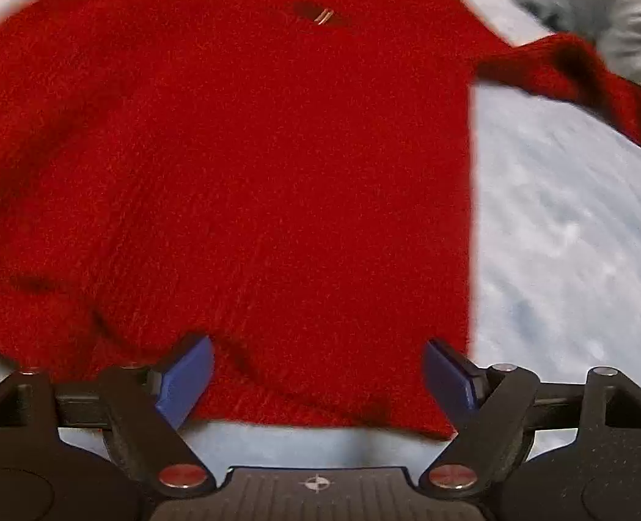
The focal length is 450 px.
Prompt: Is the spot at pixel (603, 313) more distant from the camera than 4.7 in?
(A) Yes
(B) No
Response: (A) Yes

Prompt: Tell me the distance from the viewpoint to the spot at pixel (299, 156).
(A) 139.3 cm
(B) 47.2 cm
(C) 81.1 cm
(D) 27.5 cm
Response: (D) 27.5 cm

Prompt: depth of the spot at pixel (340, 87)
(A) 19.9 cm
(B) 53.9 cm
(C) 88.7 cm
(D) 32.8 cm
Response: (D) 32.8 cm

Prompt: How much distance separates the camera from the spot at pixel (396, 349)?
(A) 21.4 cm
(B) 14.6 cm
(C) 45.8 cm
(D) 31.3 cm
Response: (A) 21.4 cm

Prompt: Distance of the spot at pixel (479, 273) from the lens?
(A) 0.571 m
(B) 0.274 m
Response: (B) 0.274 m

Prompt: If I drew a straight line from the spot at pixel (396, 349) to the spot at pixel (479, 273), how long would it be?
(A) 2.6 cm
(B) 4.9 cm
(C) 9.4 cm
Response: (C) 9.4 cm

